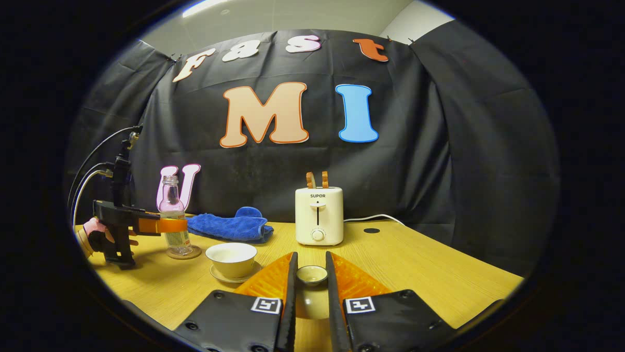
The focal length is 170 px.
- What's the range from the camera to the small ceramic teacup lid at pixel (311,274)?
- Around 10.5 centimeters.
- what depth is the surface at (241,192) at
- About 67.5 centimeters from the camera.
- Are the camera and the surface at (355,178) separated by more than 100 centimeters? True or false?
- false
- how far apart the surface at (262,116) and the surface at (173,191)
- Looks like 50.3 centimeters.
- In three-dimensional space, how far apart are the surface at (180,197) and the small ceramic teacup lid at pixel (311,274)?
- About 80.6 centimeters, straight-line.
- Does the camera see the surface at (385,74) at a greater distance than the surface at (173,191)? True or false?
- true
